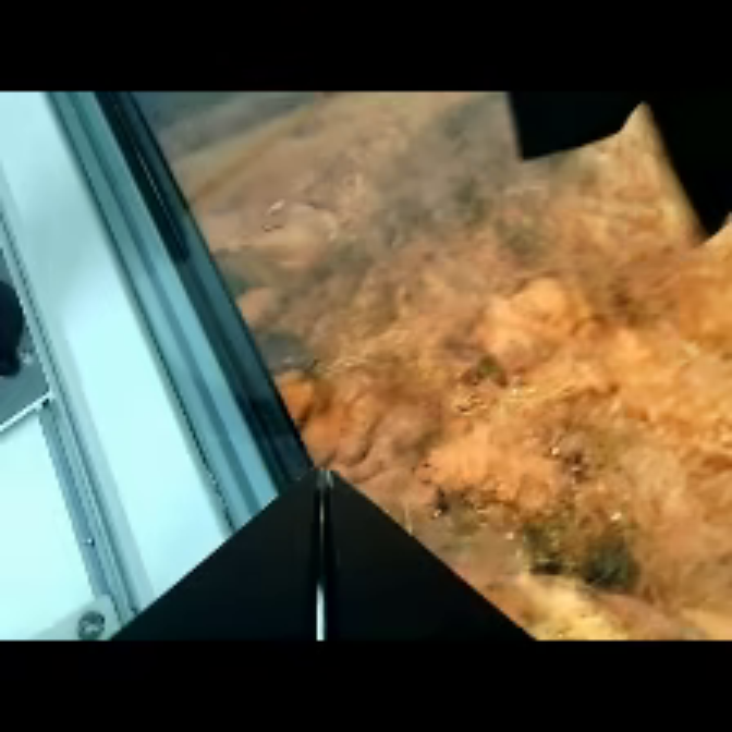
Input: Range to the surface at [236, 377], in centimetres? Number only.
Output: 57.0
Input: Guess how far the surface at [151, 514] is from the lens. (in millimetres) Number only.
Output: 554
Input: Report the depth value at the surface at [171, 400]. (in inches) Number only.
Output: 22.9
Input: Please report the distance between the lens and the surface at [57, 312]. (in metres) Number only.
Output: 0.661
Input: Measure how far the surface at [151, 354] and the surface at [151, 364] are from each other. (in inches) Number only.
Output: 0.4
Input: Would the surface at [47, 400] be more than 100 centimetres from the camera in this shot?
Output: no
